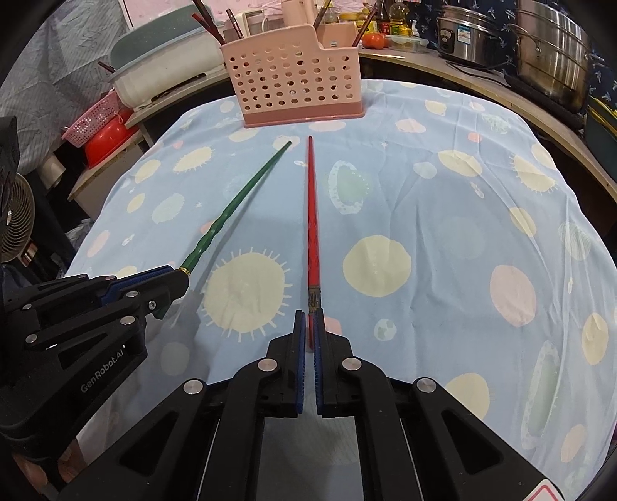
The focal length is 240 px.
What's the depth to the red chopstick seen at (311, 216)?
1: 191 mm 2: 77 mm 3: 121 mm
1
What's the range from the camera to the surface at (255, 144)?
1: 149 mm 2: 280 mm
2
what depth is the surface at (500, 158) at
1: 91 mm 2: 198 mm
2
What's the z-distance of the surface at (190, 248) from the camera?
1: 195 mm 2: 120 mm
1
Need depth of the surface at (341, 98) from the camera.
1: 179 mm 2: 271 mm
2
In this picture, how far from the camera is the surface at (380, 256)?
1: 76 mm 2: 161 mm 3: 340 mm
2
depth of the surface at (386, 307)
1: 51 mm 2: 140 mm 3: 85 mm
2
